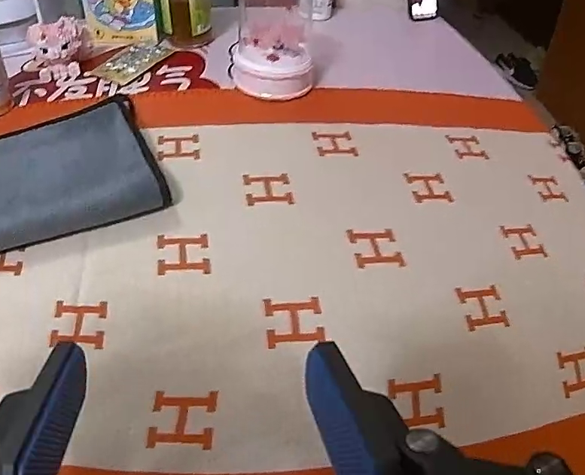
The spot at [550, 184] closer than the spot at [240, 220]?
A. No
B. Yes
A
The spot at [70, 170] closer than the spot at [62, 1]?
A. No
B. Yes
B
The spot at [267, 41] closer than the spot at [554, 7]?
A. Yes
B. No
A
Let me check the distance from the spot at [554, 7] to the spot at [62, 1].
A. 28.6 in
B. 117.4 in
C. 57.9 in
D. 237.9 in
B
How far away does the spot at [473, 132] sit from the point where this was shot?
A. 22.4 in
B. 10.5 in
A
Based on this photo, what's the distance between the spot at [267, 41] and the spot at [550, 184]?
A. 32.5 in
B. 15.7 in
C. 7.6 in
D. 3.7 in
B
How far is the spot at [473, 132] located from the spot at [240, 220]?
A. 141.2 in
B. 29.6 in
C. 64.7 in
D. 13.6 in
D
